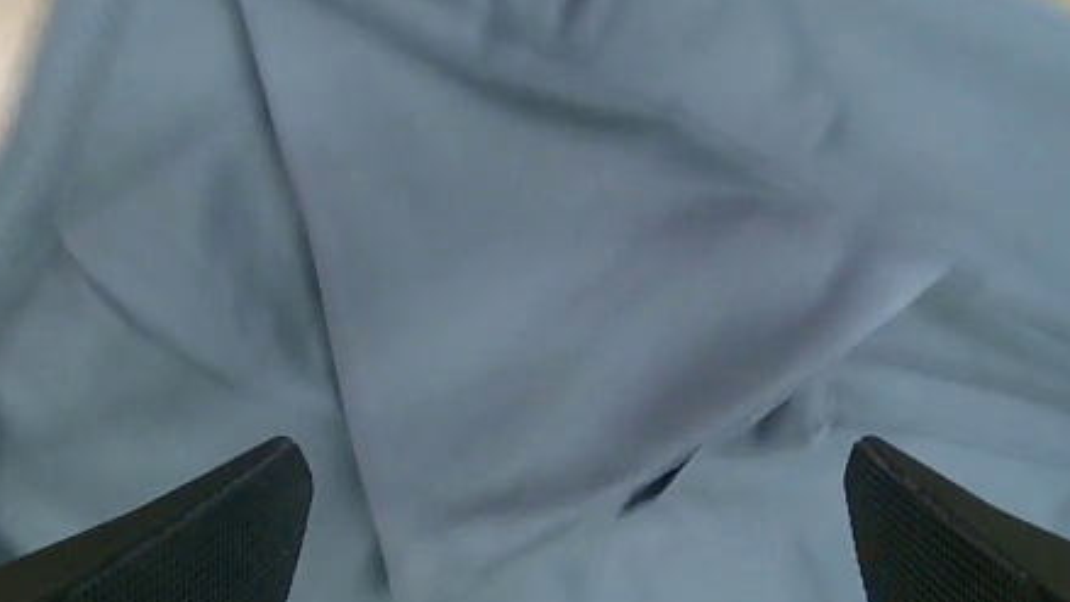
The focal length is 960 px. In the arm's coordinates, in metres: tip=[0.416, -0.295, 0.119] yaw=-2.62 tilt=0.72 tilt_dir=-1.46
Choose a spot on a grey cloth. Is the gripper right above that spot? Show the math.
Grey cloth: pixel (498, 142)
Where the gripper would land: (459, 333)
Error right in the image ≈ 0.010 m
Error up in the image ≈ 0.046 m
Image right, in the arm's axes = (cos(yaw), sin(yaw)) = (cos(-2.62), sin(-2.62)) = (-0.867, -0.498)
Image up, in the arm's axes = (-sin(yaw), cos(yaw)) = (0.498, -0.867)
Move = error right × image right + error up × image up = 0.010 × (-0.867, -0.498) + 0.046 × (0.498, -0.867) = (0.014, -0.045) m
Target = tip + move = (0.416, -0.295) + (0.014, -0.045) = (0.430, -0.340) m
Length of the move = √(0.014² + (-0.045)²) = 0.047 m
Lined up (within 0.02 m)? 0.047 ≥ 0.02, so no
